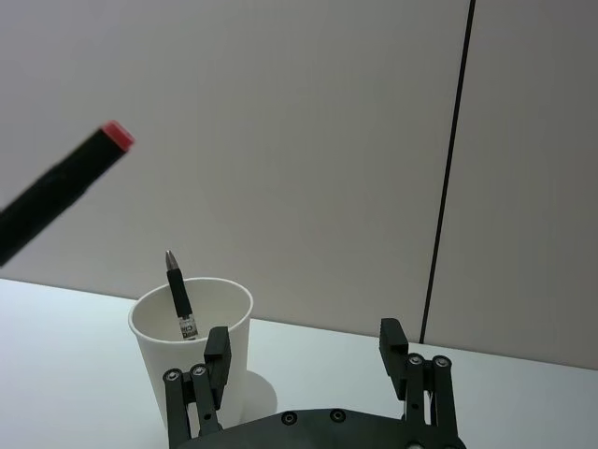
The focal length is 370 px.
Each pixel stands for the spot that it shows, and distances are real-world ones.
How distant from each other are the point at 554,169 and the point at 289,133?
24.1 centimetres

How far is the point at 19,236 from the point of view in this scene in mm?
139

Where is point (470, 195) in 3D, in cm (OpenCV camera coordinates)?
(16.4, -2.7, 34.4)

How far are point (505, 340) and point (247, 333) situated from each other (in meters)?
0.287

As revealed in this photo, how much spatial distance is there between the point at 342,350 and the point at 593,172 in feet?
0.941

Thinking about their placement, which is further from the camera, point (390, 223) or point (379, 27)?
point (390, 223)

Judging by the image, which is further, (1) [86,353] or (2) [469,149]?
(1) [86,353]

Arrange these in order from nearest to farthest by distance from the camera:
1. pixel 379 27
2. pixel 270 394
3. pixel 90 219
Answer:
pixel 379 27
pixel 270 394
pixel 90 219

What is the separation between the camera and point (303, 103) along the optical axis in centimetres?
35.1

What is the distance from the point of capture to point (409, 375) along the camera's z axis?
5.33 inches

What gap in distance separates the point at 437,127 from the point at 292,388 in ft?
0.906

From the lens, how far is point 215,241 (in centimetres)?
43.2

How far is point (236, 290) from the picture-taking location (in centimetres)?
30.1

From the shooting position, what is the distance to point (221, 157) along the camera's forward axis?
391 millimetres

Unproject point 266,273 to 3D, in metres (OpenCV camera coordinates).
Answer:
(-0.034, 0.057, 0.430)

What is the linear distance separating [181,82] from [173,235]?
17.5 cm

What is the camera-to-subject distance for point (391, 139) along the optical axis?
34.3 cm

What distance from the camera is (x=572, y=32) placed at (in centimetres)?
28.2

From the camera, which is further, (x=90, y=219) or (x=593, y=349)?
(x=90, y=219)

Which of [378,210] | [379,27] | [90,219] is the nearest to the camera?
[379,27]

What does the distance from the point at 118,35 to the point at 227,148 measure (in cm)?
15.7

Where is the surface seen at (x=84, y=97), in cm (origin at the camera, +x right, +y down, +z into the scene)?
(-23.4, -14.1, 40.4)

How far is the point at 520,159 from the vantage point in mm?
323
